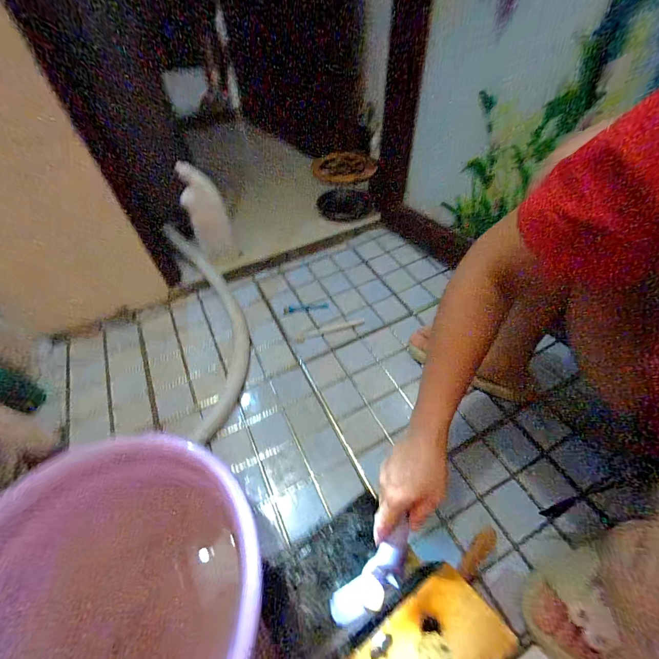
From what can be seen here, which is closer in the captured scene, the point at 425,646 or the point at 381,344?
the point at 425,646

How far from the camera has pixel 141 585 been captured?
16.32 inches

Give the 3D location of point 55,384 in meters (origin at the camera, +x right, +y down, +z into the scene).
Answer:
(-0.542, 0.108, 0.619)

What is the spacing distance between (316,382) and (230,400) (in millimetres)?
175

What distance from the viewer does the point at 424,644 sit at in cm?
30.9

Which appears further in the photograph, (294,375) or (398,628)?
(294,375)

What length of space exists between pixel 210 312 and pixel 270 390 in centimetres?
27.3

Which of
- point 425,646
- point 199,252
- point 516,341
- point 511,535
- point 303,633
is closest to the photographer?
point 425,646

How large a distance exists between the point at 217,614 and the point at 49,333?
1.958 feet

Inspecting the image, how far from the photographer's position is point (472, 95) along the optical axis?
1.782 ft

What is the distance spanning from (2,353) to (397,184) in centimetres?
90.1

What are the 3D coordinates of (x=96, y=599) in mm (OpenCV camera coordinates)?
(-292, 338, 391)

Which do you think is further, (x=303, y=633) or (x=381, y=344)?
(x=381, y=344)

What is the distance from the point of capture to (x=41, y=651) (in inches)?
13.62

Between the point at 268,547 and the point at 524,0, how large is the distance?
33.88 inches

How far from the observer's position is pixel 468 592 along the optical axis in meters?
0.336

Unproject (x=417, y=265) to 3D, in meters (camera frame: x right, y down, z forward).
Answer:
(0.236, -0.173, 0.841)

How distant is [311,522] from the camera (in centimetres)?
47.7

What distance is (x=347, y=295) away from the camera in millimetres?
790

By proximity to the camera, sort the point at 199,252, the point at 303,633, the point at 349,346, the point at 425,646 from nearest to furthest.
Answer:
the point at 425,646 < the point at 303,633 < the point at 349,346 < the point at 199,252

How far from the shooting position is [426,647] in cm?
30.7

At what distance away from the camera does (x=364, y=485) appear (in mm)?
517

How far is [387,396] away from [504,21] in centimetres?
61.9
